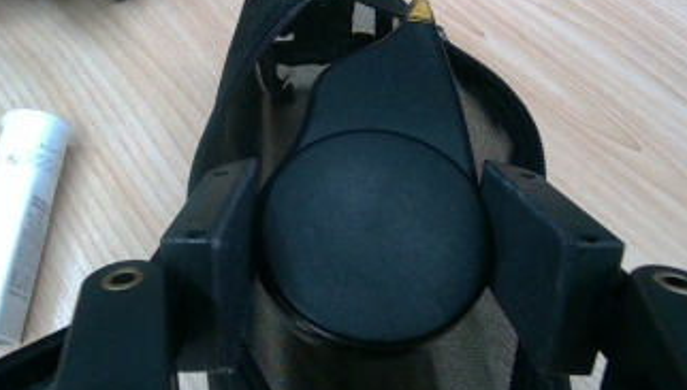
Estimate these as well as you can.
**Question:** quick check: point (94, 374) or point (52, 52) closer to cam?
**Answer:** Point (94, 374)

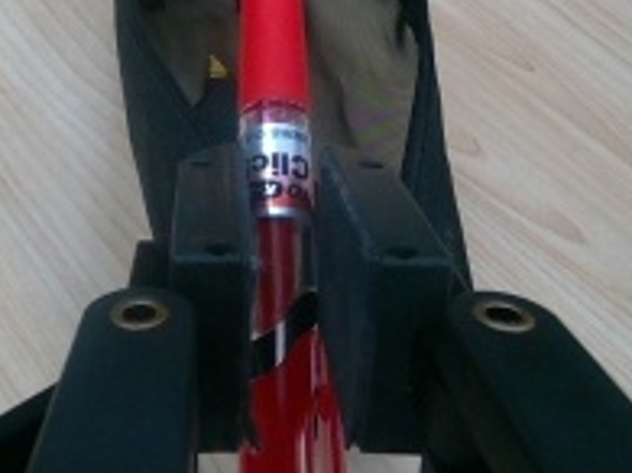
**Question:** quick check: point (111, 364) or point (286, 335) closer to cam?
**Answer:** Point (111, 364)

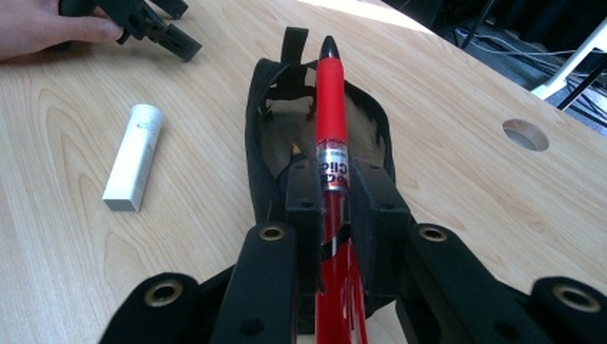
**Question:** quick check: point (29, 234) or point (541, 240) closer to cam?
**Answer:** Point (29, 234)

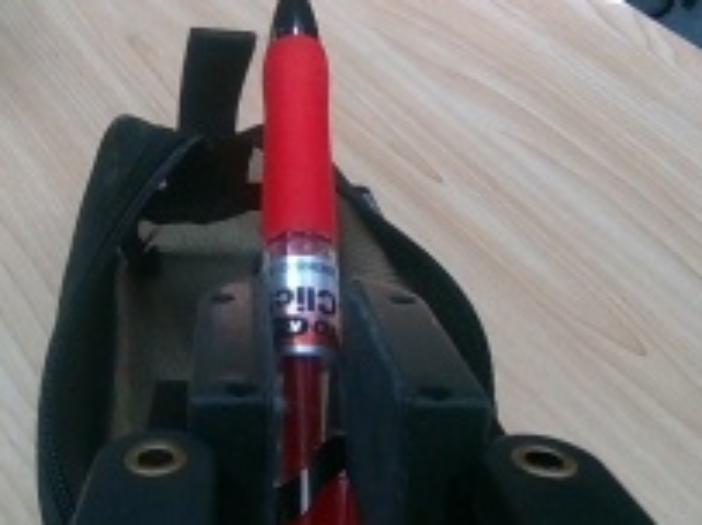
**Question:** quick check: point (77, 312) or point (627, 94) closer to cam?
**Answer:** Point (77, 312)

